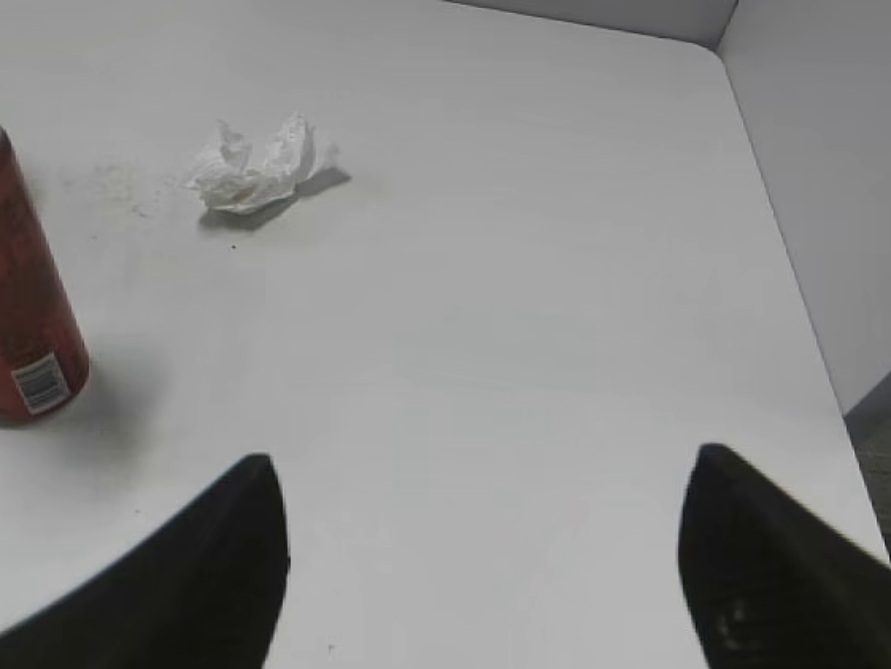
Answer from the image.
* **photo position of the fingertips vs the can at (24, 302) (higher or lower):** Lower.
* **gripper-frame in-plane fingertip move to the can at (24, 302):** Left: 7.1 inches, down: 1.5 inches.
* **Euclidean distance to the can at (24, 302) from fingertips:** 10.6 inches.
